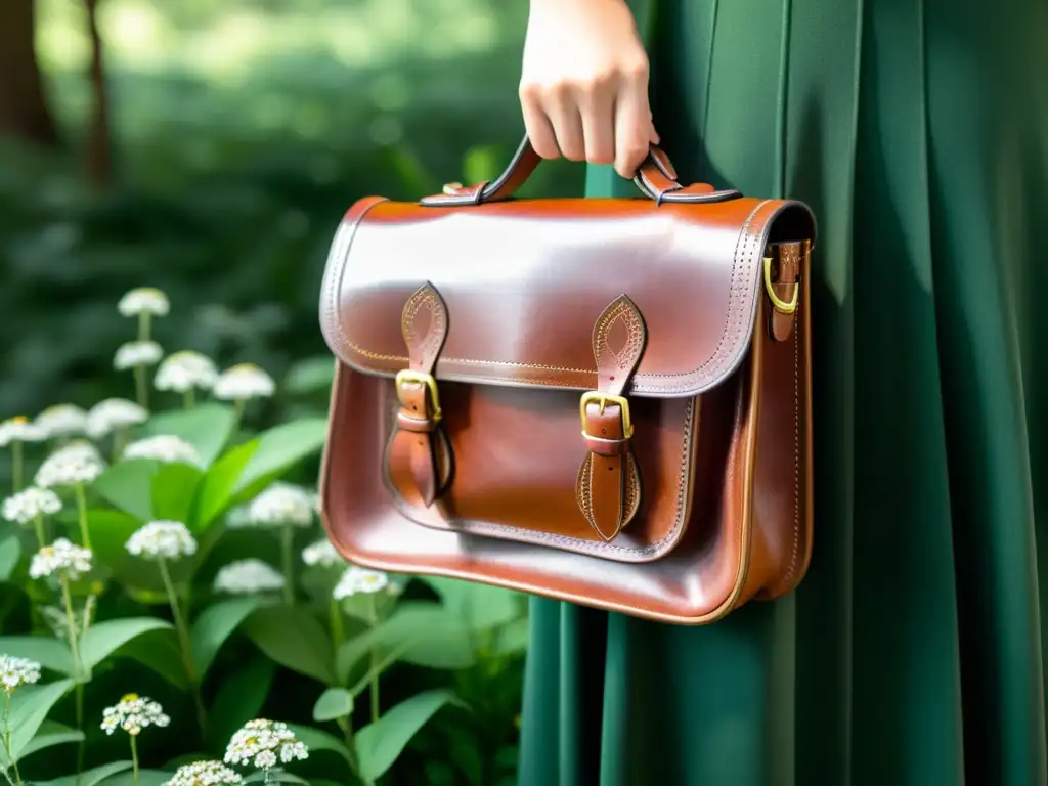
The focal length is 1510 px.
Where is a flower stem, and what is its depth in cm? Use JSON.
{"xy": [183, 640], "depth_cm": 120.1}
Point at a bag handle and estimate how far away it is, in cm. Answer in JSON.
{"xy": [526, 163], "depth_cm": 97.6}
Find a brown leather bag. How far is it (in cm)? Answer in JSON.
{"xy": [575, 391], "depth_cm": 94.0}
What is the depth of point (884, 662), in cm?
95.9
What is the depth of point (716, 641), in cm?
94.1
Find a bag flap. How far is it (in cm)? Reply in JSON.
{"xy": [556, 286], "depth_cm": 93.0}
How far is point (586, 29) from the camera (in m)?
0.888
